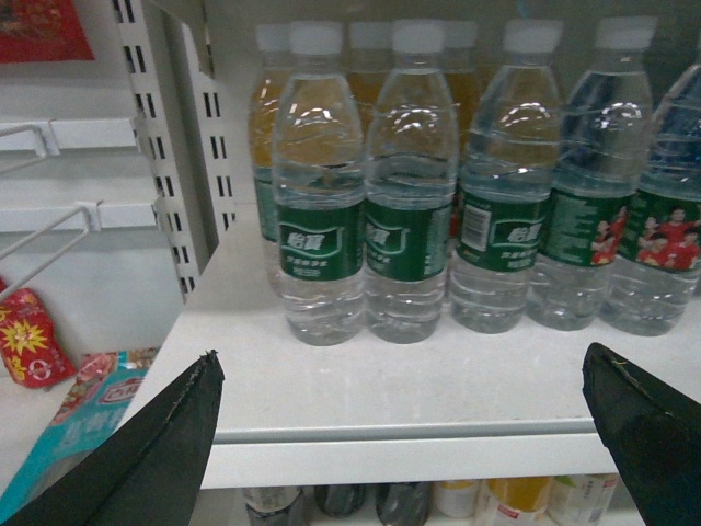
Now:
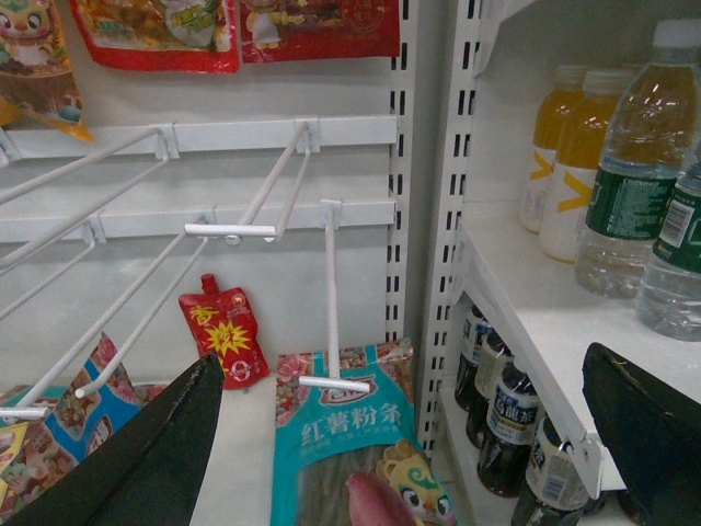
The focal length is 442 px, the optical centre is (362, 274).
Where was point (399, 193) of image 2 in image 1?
[171, 195]
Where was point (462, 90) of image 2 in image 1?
[205, 92]
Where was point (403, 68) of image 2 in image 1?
[143, 71]
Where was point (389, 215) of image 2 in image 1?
[149, 217]
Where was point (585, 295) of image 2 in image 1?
[269, 297]
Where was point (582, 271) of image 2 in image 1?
[271, 273]
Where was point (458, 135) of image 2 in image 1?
[212, 137]
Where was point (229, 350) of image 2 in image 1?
[25, 349]
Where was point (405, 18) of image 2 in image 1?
[131, 20]
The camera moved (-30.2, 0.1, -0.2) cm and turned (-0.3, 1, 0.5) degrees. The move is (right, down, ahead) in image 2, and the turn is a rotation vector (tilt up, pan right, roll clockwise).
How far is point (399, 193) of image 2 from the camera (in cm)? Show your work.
Match in image 1: (171, 195)
Lens distortion: small
Without the rotation = (171, 195) rotated by (0.3, -1, -0.5) degrees = (161, 194)
Shift in x = 161 - 399 = -238 px
Pixels from centre = 161 - 362 = -201 px
Depth = (focal length · move right - pixels from centre · move ahead) / shift = (442 · (-30.2) - (-201) · (-0.2)) / (-238) = (-13348.4 - 40.2) / (-238) = -13388.6 / (-238) = 56.3 cm
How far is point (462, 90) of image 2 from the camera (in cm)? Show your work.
Match in image 1: (205, 92)
Lens distortion: small
Without the rotation = (205, 92) rotated by (0.3, -1, -0.5) degrees = (194, 90)
Shift in x = 194 - 462 = -268 px
Pixels from centre = 194 - 362 = -168 px
Depth = (focal length · move right - pixels from centre · move ahead) / shift = (442 · (-30.2) - (-168) · (-0.2)) / (-268) = (-13348.4 - 33.6) / (-268) = -13382 / (-268) = 49.9 cm
